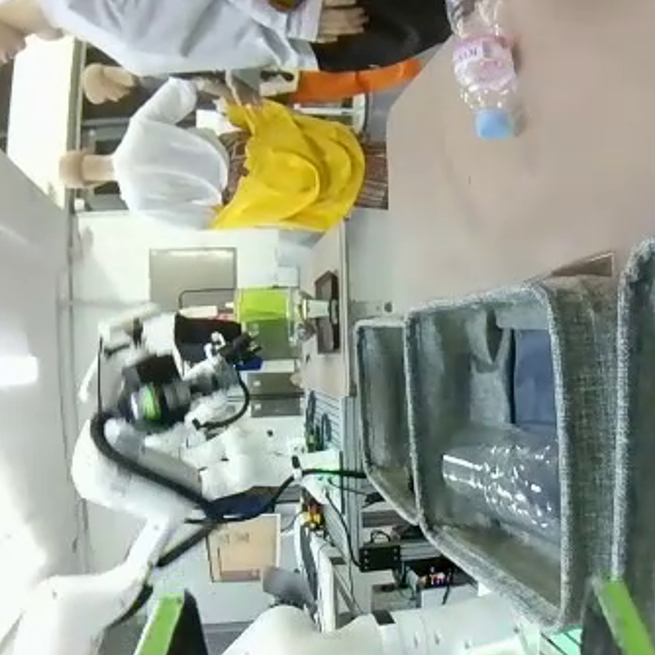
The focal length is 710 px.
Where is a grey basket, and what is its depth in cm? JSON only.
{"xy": [379, 385], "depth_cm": 95.0}
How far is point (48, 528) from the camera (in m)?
4.222
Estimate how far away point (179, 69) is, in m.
1.198
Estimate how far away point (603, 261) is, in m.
0.491
